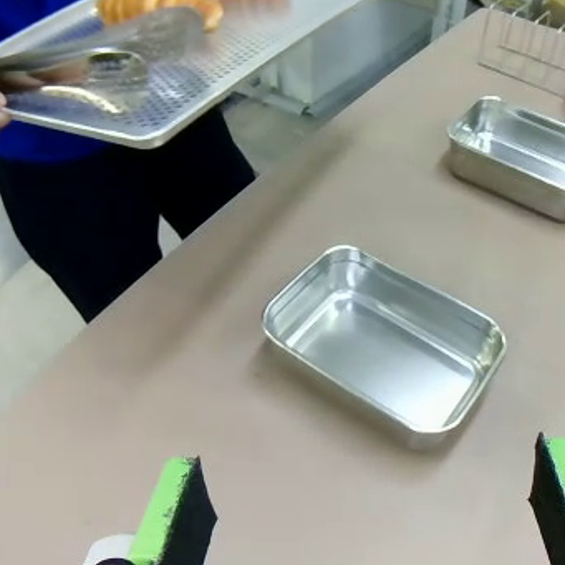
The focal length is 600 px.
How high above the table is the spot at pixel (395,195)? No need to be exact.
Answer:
0 centimetres
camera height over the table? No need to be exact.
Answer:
44 centimetres
